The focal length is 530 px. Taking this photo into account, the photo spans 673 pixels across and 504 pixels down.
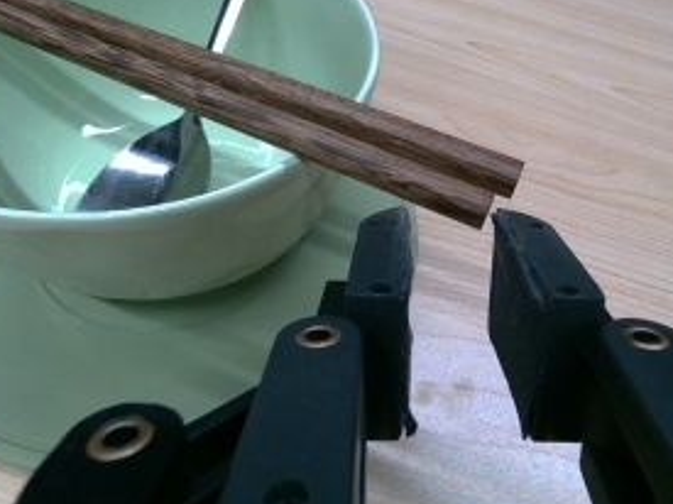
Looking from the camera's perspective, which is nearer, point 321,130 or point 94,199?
point 321,130

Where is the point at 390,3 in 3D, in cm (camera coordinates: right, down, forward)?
(2.9, -13.3, 27.8)

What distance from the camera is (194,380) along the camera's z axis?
5.90 inches

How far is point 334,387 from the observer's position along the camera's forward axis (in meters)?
0.063

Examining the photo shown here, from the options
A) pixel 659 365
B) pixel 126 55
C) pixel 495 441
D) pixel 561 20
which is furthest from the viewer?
pixel 561 20

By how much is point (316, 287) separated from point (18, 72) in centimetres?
10.8

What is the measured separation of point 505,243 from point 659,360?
1.37 inches

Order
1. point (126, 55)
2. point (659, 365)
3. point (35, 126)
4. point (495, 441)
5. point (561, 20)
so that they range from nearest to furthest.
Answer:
point (659, 365)
point (126, 55)
point (495, 441)
point (35, 126)
point (561, 20)

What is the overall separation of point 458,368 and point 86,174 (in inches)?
5.34

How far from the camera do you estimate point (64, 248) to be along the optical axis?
0.352ft

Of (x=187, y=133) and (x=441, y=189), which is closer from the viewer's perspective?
(x=441, y=189)

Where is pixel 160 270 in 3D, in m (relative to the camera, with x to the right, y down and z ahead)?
(-0.037, 0.004, 0.119)

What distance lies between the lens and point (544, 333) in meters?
0.073

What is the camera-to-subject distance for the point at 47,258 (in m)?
0.113

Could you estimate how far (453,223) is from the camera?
0.624ft

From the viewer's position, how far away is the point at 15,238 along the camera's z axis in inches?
4.13

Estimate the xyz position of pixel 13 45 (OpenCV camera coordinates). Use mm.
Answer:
(-92, -60, 164)

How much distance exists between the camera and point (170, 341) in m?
0.156

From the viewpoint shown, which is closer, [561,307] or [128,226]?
[561,307]

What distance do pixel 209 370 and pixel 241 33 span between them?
0.111m

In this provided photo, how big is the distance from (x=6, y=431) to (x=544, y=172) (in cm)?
19.3

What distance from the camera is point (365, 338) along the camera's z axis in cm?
7.8

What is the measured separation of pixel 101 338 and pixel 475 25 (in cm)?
22.8
